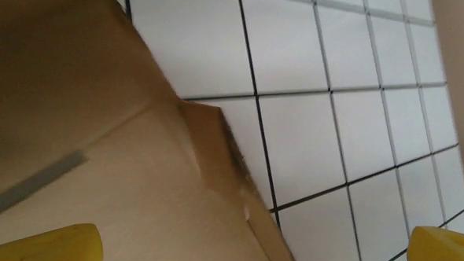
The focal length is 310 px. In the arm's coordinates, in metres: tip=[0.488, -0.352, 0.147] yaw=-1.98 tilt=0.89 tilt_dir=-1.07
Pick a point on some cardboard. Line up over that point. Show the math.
Cardboard: at (104, 148)
Where the gripper would land: (127, 214)
Error right in the picture ~ -0.018 m
Error up in the picture ~ 0.041 m
Picture right, in the arm's axes = (cos(yaw), sin(yaw)) = (cos(-1.98), sin(-1.98)) = (-0.398, -0.917)
Picture up, in the arm's axes = (-sin(yaw), cos(yaw)) = (0.917, -0.398)
Move = error right * picture right + error up * picture up = -0.018 * (-0.398, -0.917) + 0.041 * (0.917, -0.398) = (0.045, 0.000) m
Target = tip + move = (0.488, -0.352) + (0.045, 0.000) = (0.533, -0.352) m
Distance to move = sqrt(0.045**2 + 0.000**2) = 0.045 m
Lined up before the move (within 0.02 m)? 0.045 >= 0.02, so no
